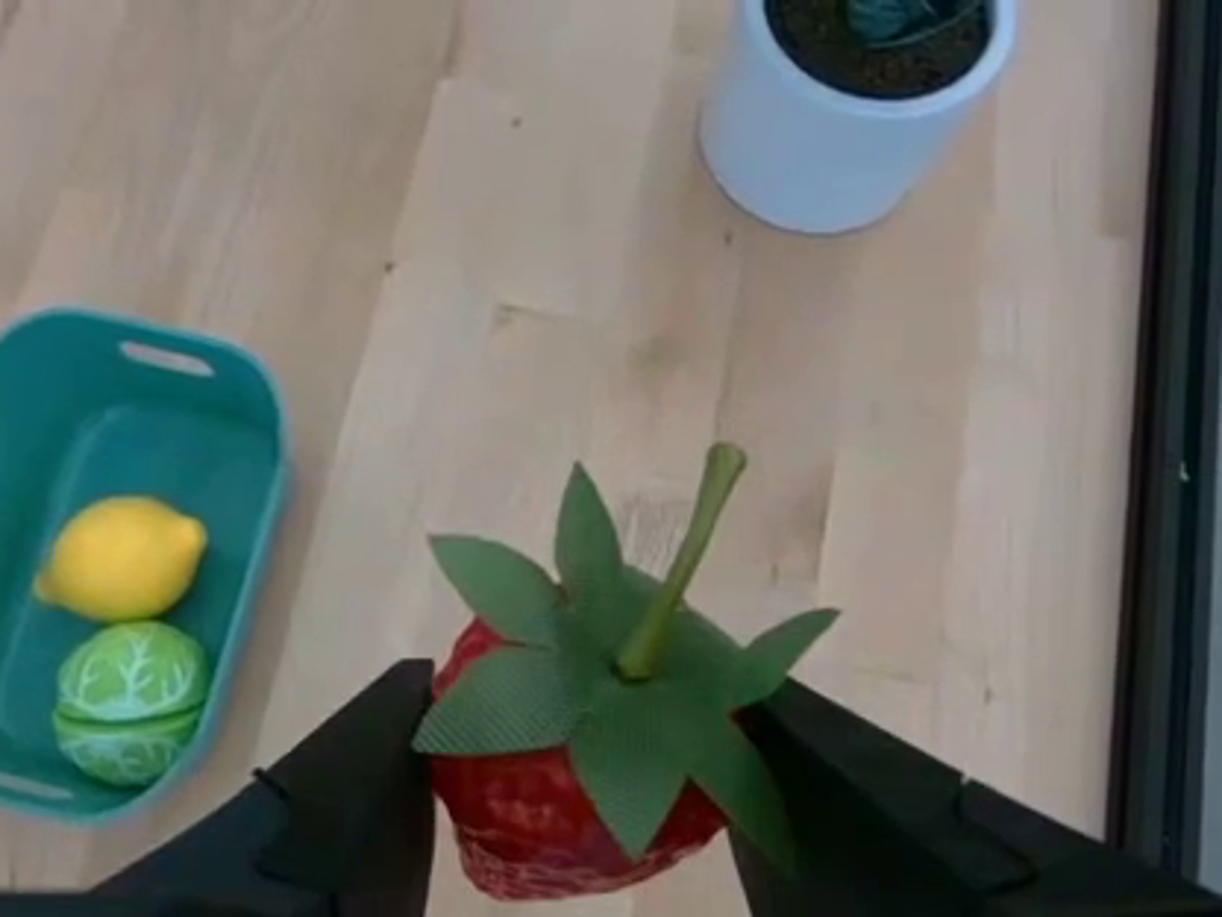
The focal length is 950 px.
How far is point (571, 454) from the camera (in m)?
0.364
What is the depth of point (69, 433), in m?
0.351
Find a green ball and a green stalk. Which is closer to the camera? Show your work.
Green ball: pixel (136, 674), depth ≈ 30.1 cm
Green stalk: pixel (633, 659), depth ≈ 8.6 cm
Compare the depths: 8.6 < 30.1
Closer to the camera: green stalk
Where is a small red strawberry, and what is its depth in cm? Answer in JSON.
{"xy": [600, 765], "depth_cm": 8.2}
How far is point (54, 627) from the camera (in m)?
0.343
